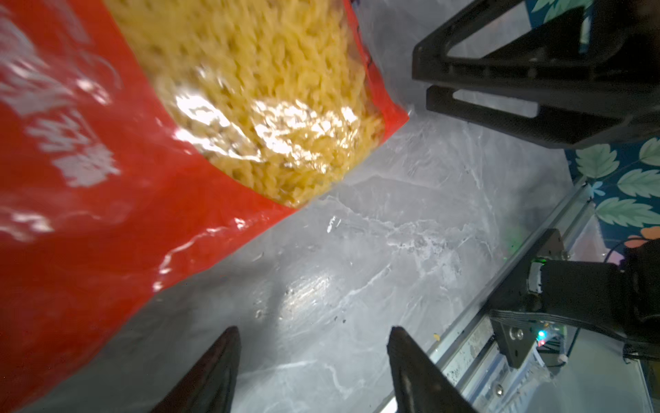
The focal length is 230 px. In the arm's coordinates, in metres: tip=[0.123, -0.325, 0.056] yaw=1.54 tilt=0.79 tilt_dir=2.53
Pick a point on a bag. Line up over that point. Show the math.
Bag: at (143, 161)
Going straight down, the gripper lands at: (275, 315)
Offset right in the image ≈ -0.064 m
Offset up in the image ≈ 0.064 m
Image right, in the arm's axes = (cos(yaw), sin(yaw)) = (cos(1.54), sin(1.54)) = (0.031, 1.000)
Image up, in the arm's axes = (-sin(yaw), cos(yaw)) = (-1.000, 0.031)
Move = offset right * image right + offset up * image up = -0.064 * (0.031, 1.000) + 0.064 * (-1.000, 0.031) = (-0.066, -0.062) m
New position = tip + move = (0.123, -0.325) + (-0.066, -0.062) = (0.057, -0.387) m
Distance to move = sqrt((-0.066)^2 + (-0.062)^2) = 0.091 m
Lined up to begin with (within 0.02 m)? 0.091 >= 0.02, so no
